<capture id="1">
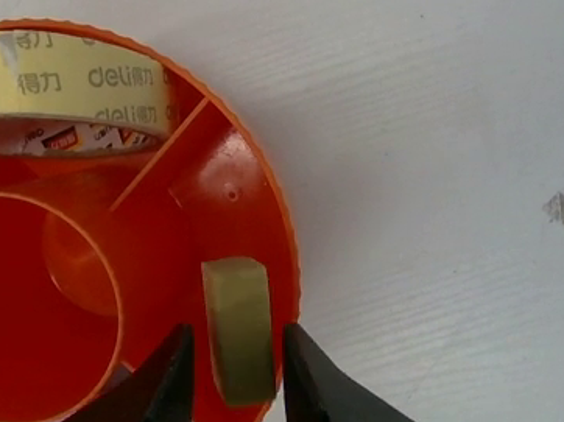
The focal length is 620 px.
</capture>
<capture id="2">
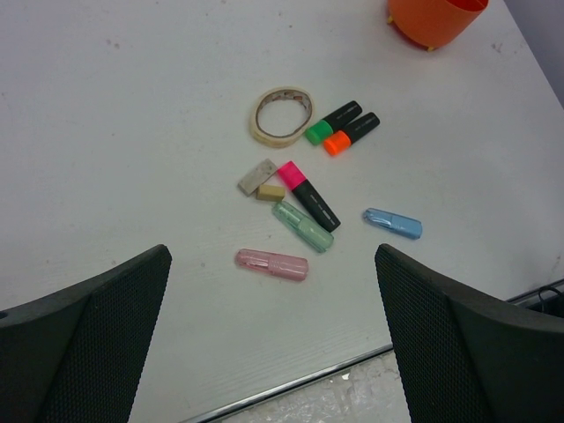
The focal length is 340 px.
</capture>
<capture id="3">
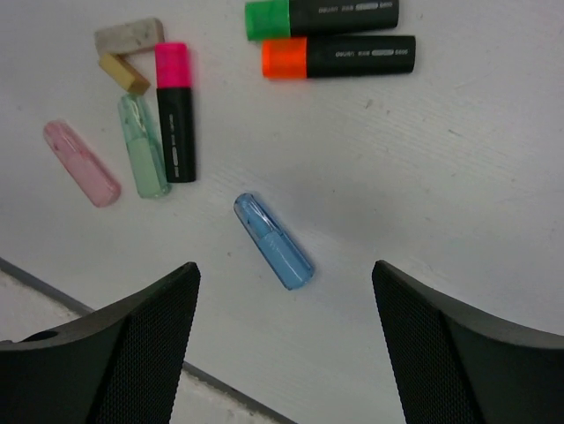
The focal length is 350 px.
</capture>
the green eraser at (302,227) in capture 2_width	0.026m.
